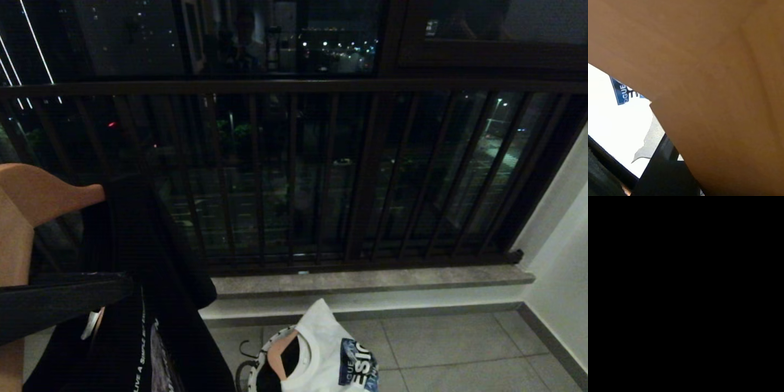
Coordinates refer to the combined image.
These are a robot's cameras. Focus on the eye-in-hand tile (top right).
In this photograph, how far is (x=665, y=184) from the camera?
84 millimetres

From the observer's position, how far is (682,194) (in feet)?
0.263

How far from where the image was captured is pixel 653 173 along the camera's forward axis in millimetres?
88

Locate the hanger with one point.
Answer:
(721, 74)

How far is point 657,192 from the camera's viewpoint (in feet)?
0.267

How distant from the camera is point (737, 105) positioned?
0.059 m

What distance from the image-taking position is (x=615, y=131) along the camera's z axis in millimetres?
877

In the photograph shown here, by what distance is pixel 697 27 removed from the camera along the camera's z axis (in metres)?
0.053
